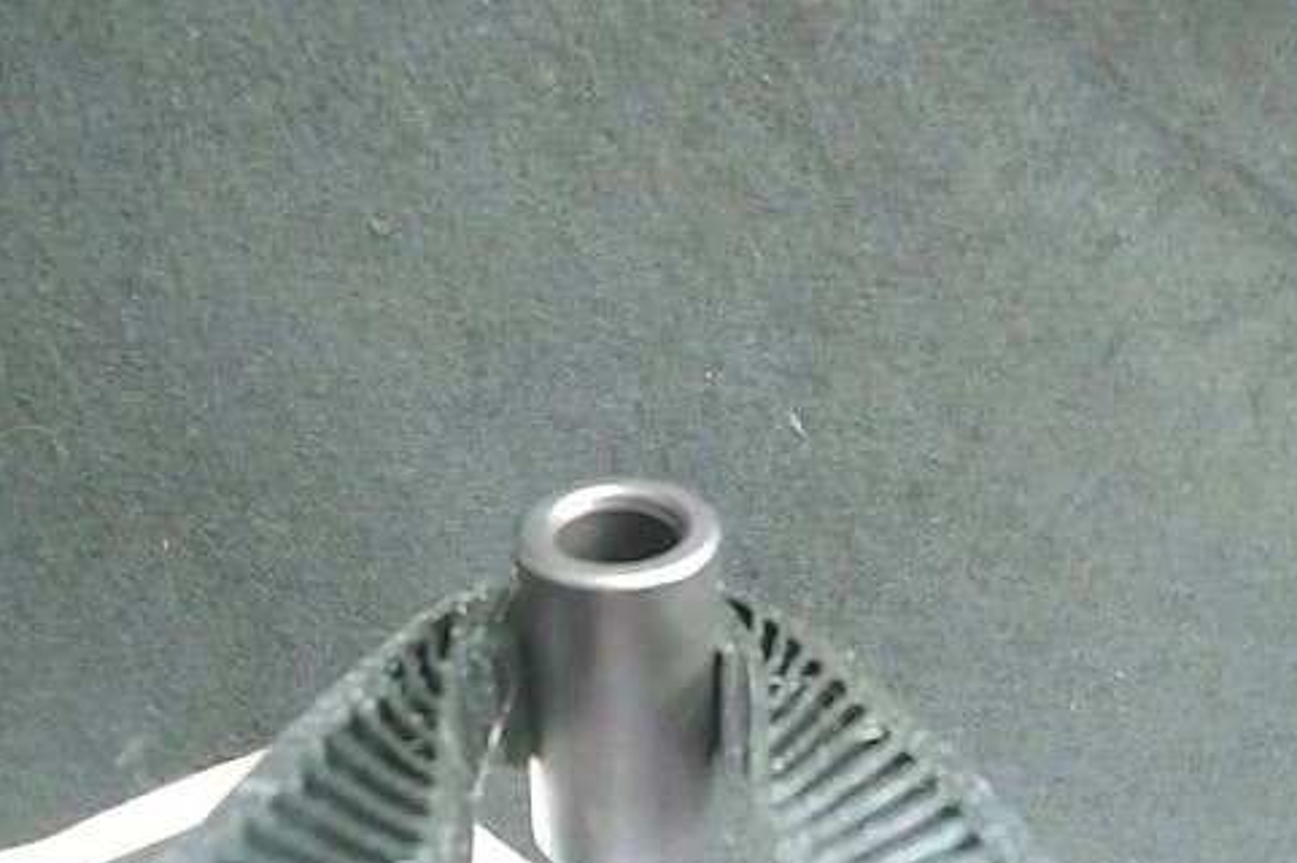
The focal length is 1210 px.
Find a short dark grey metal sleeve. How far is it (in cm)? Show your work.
Pixel: (618, 602)
Opposite edges: (527, 688), (715, 676)
Size in the image = sqrt((715 - 527)^2 + (688 - 676)^2) = 188 px
Real size ≈ 1.9 cm
Distance = focal length * real size / size in the image = 1210 * 1.9 / 188 = 12.2 cm
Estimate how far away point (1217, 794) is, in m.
0.274
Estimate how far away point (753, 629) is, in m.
0.122
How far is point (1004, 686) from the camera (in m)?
0.262
